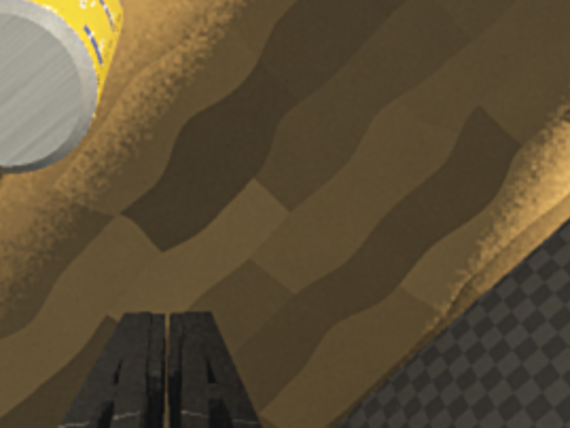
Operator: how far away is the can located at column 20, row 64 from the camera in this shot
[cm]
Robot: Maybe 21.5 cm.
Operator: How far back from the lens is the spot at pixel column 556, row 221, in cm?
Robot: It's roughly 41.4 cm from the lens.
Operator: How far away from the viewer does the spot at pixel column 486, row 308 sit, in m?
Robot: 0.607 m or so.
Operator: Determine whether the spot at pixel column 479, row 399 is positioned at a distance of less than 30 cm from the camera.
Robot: No.
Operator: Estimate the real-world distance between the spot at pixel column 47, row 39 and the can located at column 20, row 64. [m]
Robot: Looks like 0.011 m.
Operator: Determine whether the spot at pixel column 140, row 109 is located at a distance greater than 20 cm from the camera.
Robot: Yes.
